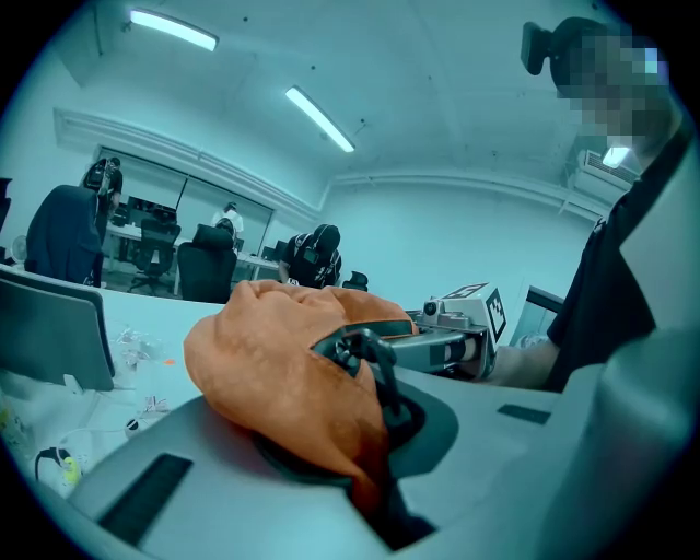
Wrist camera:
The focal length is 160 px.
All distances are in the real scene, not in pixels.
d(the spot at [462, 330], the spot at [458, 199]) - 2.60 m
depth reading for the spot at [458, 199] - 1.96 m
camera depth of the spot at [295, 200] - 2.89 m
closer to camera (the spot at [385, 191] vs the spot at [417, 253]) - The spot at [417, 253]
